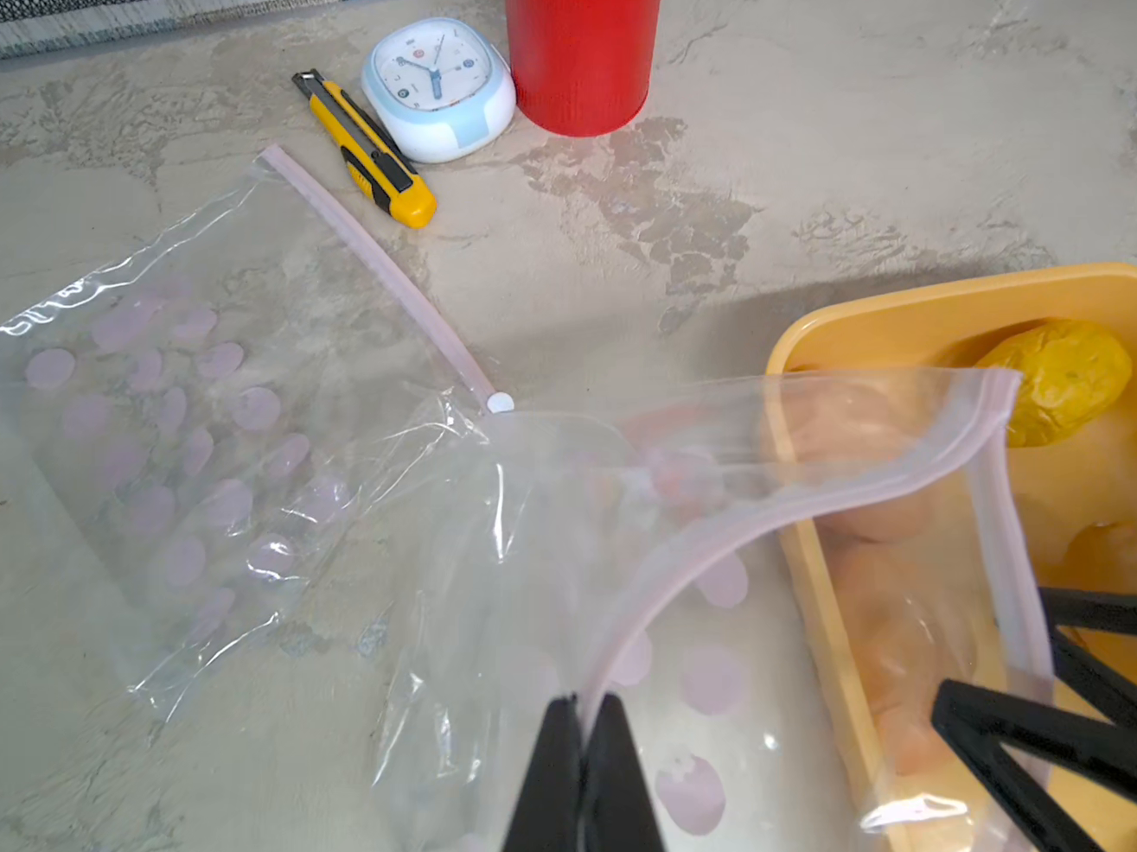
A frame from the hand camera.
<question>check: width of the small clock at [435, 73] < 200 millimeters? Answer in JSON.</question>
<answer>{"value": true}</answer>
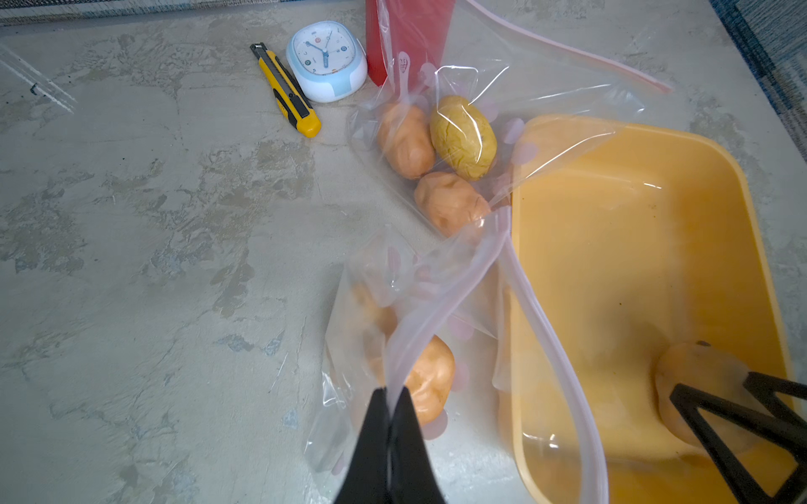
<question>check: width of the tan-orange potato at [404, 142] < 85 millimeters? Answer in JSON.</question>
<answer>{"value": true}</answer>
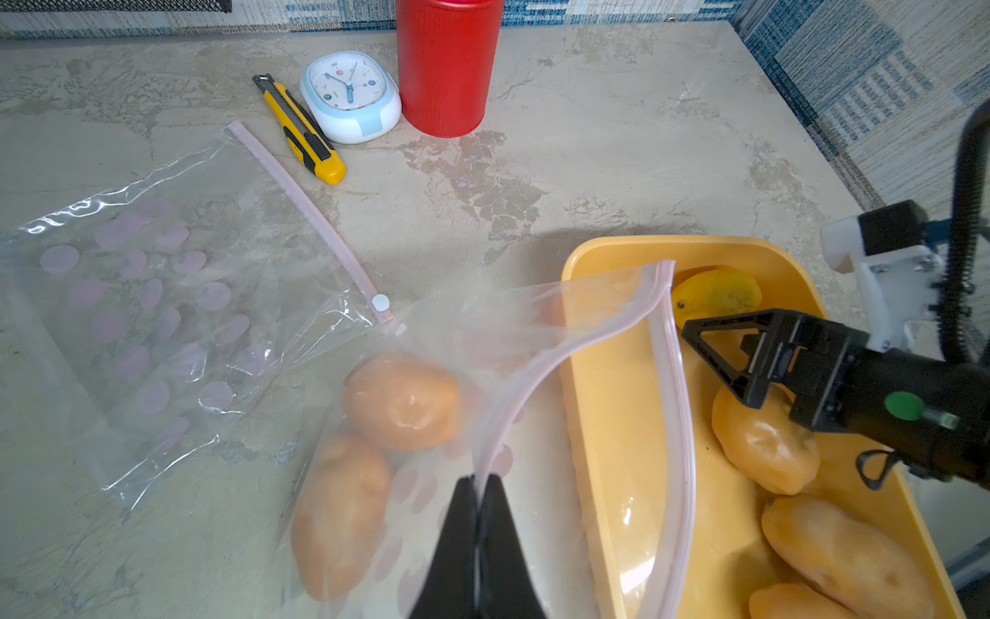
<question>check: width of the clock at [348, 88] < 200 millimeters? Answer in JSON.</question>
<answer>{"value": true}</answer>
